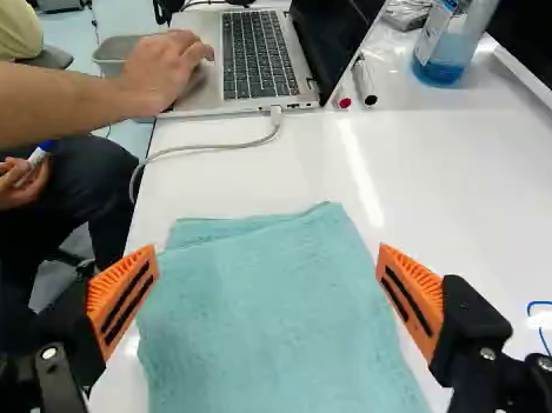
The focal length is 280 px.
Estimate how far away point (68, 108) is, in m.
0.300
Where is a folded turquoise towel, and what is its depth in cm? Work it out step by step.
Position in the image: (265, 332)
Endpoints: (139, 358), (397, 329)
Size in the image = √((397 - 139)² + (358 - 329)²) = 260 px
Physical size ≈ 18.3 cm
Depth = focal length · physical size / size in the image = 280 · 18.3 / 260 = 19.7 cm
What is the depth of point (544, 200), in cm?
28.5
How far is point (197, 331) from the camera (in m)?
0.199
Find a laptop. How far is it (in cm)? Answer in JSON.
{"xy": [258, 57], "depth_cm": 44.0}
